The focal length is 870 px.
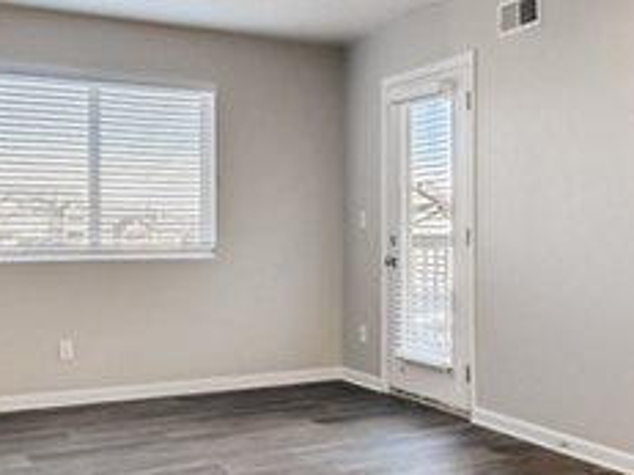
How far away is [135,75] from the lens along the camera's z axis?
5.93 m

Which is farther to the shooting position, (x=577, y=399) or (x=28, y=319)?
(x=28, y=319)

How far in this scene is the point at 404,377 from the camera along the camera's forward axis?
5.79m

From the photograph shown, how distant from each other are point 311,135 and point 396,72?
95 centimetres

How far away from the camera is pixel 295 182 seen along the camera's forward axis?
21.2ft

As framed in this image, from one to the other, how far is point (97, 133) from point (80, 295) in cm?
106

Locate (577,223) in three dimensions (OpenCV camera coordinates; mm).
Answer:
(1304, -69, 4239)

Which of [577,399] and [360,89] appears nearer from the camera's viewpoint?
[577,399]

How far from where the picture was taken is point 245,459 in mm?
4328

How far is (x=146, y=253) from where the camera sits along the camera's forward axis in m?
5.99

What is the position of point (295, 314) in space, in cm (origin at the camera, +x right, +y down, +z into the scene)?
(-14, 57, 648)

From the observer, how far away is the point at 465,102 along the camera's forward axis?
201 inches

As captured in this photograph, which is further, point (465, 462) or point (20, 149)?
point (20, 149)

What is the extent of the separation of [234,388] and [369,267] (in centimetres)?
127

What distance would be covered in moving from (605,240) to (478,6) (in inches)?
66.8

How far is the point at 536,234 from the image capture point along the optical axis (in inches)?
178

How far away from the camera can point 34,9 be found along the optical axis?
566cm

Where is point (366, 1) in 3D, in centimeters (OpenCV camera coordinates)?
(32, -144, 534)

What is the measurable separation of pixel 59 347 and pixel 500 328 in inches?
112

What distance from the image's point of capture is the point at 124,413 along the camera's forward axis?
548 cm

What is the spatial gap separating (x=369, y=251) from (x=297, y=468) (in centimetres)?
234
